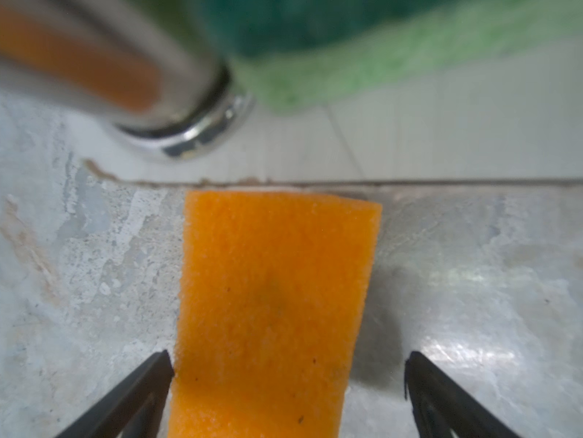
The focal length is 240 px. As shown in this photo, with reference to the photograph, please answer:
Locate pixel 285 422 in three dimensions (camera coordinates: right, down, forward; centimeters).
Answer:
(-0.2, 7.2, 9.1)

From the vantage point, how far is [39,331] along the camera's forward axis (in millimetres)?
129

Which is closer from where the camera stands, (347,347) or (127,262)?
(347,347)

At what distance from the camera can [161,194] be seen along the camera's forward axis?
0.365 ft

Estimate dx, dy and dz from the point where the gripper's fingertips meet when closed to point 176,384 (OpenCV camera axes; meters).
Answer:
(-0.043, 0.008, 0.002)

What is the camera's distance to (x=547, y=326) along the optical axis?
0.093m

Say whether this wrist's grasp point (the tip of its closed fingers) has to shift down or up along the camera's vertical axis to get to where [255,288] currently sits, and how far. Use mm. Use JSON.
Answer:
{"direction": "up", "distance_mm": 30}

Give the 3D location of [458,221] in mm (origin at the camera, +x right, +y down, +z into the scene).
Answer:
(64, 1, 95)

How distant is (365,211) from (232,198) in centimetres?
4.6

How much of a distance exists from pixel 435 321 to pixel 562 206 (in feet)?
0.191

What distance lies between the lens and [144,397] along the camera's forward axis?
0.075 m

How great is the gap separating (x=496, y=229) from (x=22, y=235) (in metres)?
0.220

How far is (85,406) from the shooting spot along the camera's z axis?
129 millimetres

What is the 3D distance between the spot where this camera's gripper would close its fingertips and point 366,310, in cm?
3.9

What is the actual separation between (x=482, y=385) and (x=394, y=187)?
8.3 centimetres

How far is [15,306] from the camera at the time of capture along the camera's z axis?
0.426 feet

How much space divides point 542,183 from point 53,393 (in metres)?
0.249

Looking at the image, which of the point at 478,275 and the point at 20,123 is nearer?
the point at 478,275

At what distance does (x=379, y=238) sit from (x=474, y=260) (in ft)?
0.118

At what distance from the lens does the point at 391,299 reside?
3.97 inches

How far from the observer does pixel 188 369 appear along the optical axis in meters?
0.093

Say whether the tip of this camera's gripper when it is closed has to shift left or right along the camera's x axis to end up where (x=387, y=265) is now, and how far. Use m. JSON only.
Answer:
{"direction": "right", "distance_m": 0.041}

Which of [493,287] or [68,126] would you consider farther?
[68,126]

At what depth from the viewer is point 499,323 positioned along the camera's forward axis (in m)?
0.096

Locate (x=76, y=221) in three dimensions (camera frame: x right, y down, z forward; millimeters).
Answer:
(-106, 1, 119)
